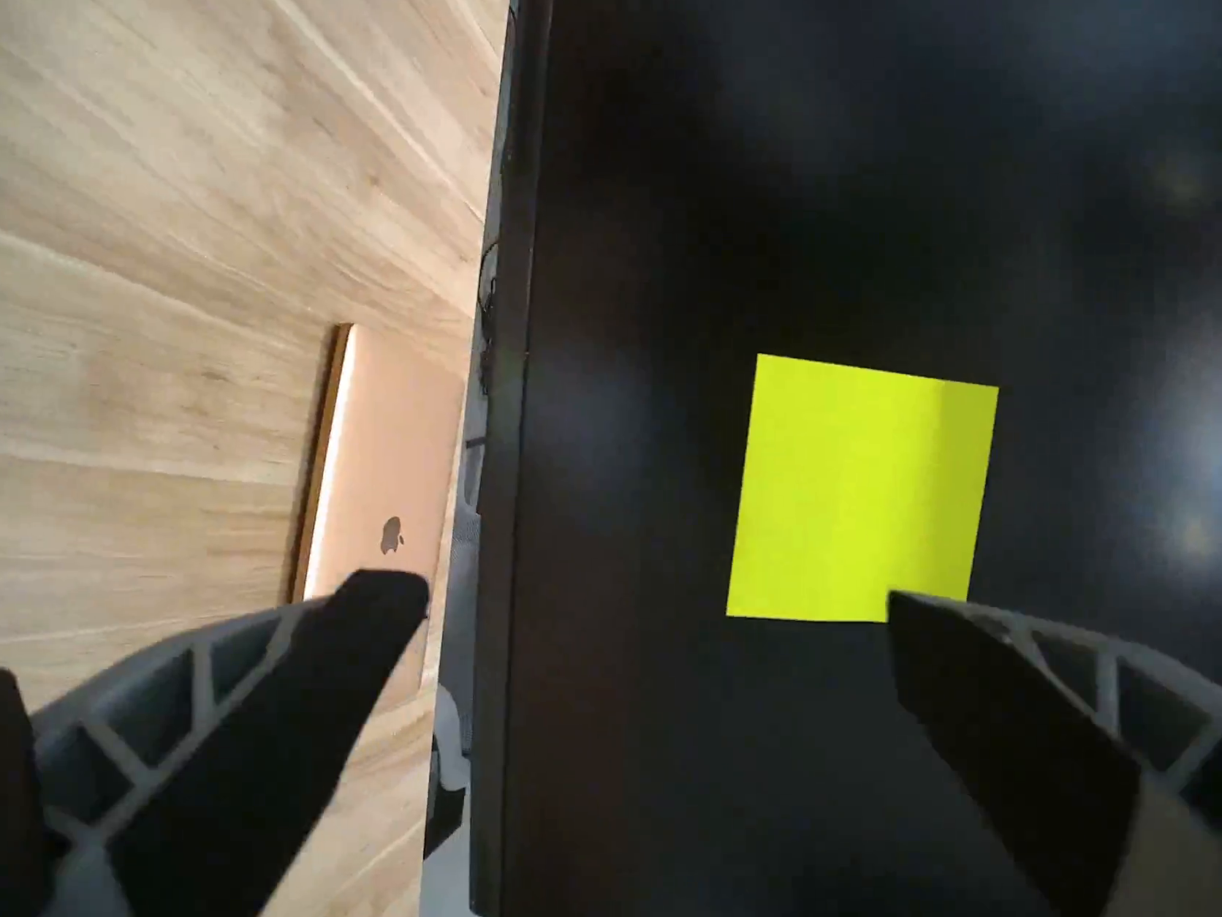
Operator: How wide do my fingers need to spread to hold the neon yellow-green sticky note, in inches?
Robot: Approximately 2.9 inches
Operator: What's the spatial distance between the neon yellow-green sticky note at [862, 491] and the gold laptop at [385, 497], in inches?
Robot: Approximately 17.5 inches
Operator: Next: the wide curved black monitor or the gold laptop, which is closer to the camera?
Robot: The wide curved black monitor
